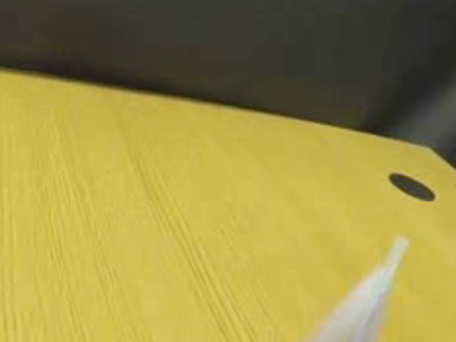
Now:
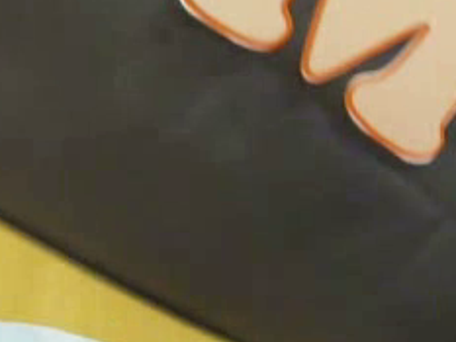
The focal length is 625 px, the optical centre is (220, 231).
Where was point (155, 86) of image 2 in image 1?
out of view
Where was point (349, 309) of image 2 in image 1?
[291, 16]
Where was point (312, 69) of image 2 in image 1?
out of view
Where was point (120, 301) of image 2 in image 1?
[20, 89]
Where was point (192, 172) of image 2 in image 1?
out of view
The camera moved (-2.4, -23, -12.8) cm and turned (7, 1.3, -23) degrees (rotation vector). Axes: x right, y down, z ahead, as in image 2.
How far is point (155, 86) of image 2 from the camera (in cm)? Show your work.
Match in image 1: out of view, so can't triangulate
Depth ≈ 52.7 cm
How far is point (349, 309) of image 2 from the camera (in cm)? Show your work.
Match in image 1: (291, 16)
Lens distortion: too large to triangulate
Depth ≈ 72.6 cm
